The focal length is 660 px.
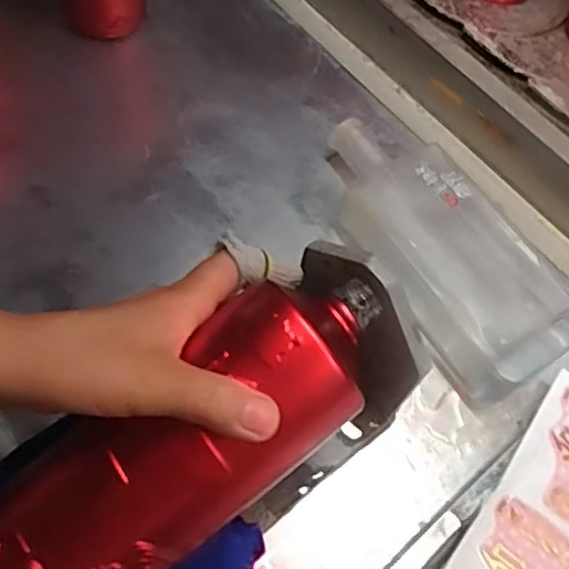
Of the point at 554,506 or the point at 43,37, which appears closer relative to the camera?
the point at 554,506

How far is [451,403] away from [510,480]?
58 millimetres

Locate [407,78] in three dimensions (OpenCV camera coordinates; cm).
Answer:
(12.4, -20.8, 63.9)

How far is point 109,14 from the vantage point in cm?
54.8

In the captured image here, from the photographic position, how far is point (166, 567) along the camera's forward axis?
31.5 cm

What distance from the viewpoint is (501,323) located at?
445mm

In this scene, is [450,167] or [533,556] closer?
[533,556]

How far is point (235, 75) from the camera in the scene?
1.891ft

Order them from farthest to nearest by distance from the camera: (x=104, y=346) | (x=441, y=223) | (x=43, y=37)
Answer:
(x=43, y=37), (x=441, y=223), (x=104, y=346)

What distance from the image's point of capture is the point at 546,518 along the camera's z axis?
42.1cm

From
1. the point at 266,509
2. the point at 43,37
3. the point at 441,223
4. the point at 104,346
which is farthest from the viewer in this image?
the point at 43,37

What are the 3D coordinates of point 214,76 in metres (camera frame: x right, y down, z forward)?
(-0.063, -0.188, 0.574)

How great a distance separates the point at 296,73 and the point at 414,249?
221 mm

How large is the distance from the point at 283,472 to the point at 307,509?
0.10 m

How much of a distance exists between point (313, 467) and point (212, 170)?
23.9 cm

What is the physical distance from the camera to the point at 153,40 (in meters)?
0.59

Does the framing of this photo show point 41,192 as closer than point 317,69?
Yes

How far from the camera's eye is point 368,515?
0.42m

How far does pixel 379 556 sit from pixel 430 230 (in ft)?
0.69

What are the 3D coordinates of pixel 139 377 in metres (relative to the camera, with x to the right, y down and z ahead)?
(-0.061, 0.038, 0.288)

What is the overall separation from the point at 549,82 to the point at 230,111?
11.30 inches

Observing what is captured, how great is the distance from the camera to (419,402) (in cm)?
45.0

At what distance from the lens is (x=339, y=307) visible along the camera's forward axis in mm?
343
